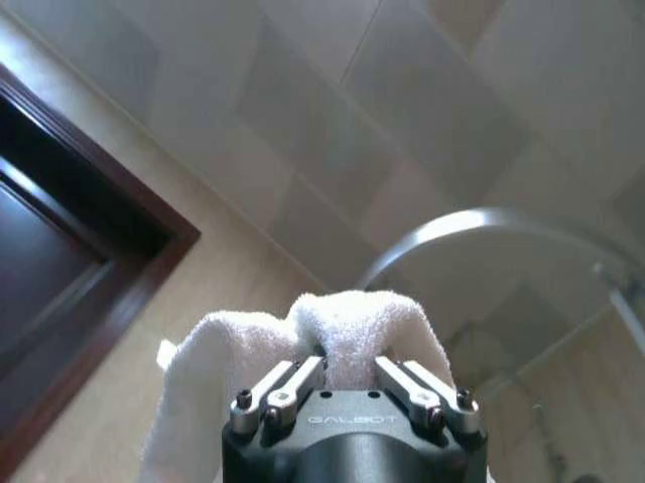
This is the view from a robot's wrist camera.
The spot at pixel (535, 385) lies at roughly 1.327 metres from the camera.
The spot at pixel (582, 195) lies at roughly 1.092 metres from the camera.
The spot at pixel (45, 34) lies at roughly 1.313 metres from the camera.
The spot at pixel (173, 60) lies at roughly 1.245 metres from the camera.
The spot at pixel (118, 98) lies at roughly 1.361 metres from the camera.
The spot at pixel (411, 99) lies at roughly 1.113 metres from the camera.
